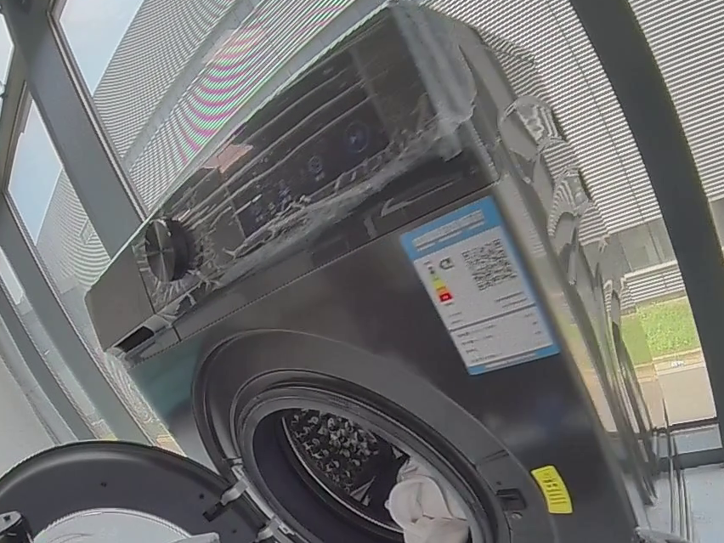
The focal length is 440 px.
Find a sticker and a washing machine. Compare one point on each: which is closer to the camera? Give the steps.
Sticker: at (464, 257), depth ≈ 26.9 cm
Washing machine: at (373, 284), depth ≈ 30.4 cm
Compare the depths: 26.9 < 30.4
Closer: sticker
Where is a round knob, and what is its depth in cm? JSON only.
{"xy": [169, 247], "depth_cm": 36.0}
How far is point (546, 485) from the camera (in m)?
0.329
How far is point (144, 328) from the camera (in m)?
0.456
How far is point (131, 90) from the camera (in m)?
1.138
